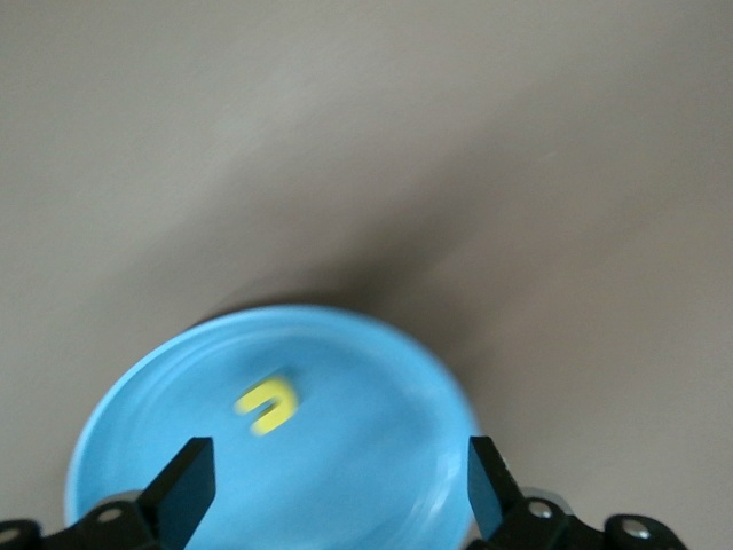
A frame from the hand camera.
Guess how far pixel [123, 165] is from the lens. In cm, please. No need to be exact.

Approximately 20 cm.

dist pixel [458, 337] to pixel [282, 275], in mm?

Around 100 mm, point to point.

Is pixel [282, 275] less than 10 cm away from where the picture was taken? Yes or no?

No.

